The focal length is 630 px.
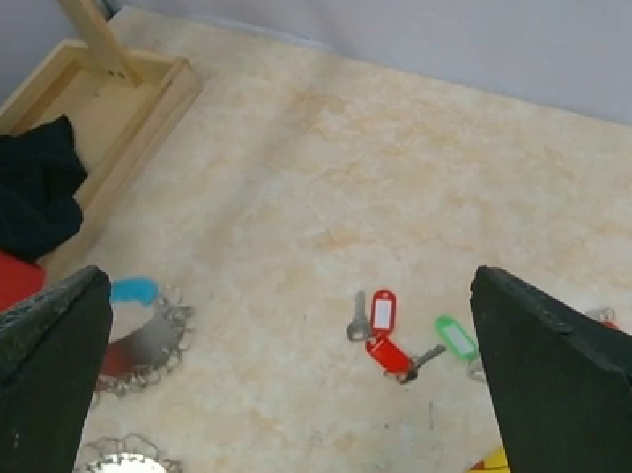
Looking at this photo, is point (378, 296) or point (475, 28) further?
point (475, 28)

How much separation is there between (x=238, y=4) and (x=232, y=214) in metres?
0.34

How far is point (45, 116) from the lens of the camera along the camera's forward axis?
0.88 meters

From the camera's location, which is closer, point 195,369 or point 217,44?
point 195,369

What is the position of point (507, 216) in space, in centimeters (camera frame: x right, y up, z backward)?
(19.3, 2.1, -63.6)

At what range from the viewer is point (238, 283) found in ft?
2.18

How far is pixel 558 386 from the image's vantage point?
0.10m

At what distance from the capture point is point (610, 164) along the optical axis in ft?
2.10

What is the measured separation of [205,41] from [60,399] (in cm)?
86.3

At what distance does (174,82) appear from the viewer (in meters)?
0.80

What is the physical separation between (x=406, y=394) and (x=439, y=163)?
10.24 inches

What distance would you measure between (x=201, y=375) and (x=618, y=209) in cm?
43.6

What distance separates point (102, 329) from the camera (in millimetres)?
136

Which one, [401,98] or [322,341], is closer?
[322,341]

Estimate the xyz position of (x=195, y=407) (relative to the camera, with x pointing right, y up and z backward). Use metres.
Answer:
(-0.113, -0.160, -0.602)

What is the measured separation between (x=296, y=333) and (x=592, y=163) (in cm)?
35.0

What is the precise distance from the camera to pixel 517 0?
61.6 centimetres

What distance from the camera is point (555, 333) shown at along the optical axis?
101 millimetres

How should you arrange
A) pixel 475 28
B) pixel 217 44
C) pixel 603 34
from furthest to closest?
pixel 217 44 > pixel 475 28 > pixel 603 34

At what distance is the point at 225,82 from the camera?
845mm

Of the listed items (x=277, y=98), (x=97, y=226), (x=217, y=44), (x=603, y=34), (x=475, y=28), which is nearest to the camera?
(x=603, y=34)

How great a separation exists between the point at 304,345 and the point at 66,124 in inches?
18.74

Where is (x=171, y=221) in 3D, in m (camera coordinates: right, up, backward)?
(-0.168, 0.018, -0.733)
